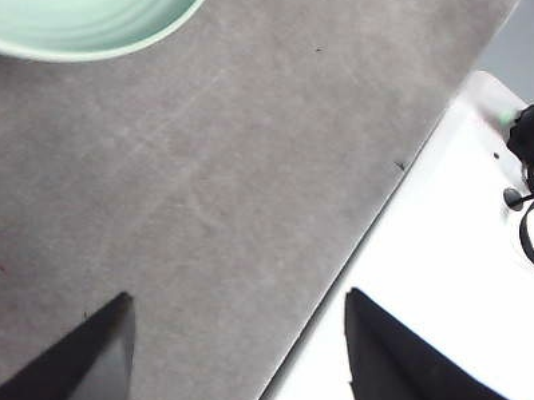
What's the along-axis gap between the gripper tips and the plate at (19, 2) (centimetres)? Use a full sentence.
The remaining forward travel before the fingers are even with the plate at (19, 2) is 21.3 cm.
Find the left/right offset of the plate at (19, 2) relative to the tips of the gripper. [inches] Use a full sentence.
The left/right displacement of the plate at (19, 2) relative to the tool tip is 4.5 in to the left.
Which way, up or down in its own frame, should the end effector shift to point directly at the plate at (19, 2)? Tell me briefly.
Move the gripper up.
